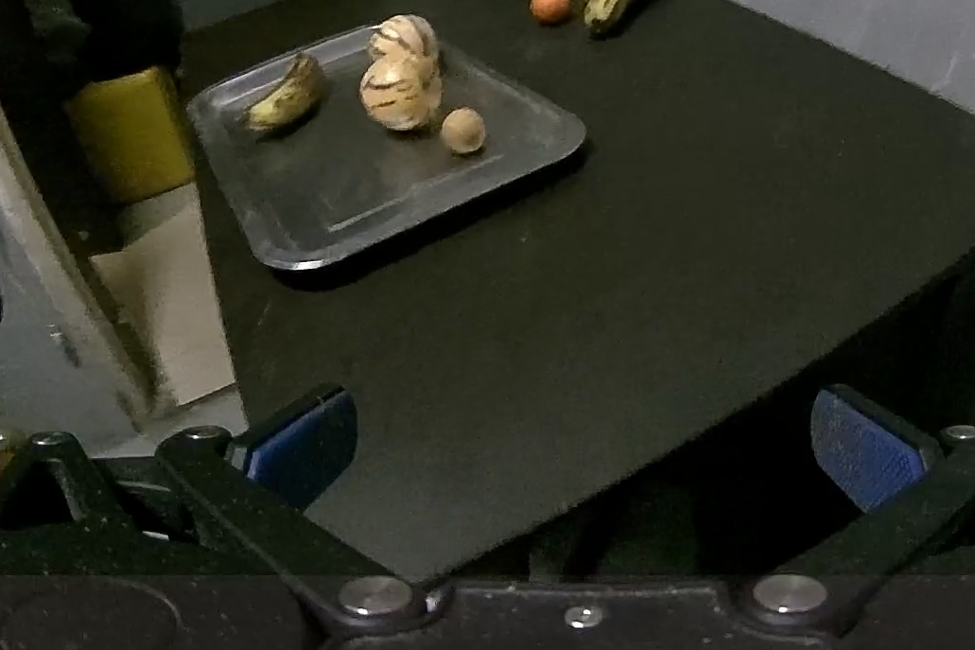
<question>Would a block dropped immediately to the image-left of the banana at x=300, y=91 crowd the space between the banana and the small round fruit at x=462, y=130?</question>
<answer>no</answer>
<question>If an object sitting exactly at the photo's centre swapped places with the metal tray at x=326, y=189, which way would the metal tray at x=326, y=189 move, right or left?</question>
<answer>right</answer>
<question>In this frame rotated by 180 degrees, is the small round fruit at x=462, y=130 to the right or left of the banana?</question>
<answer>left</answer>
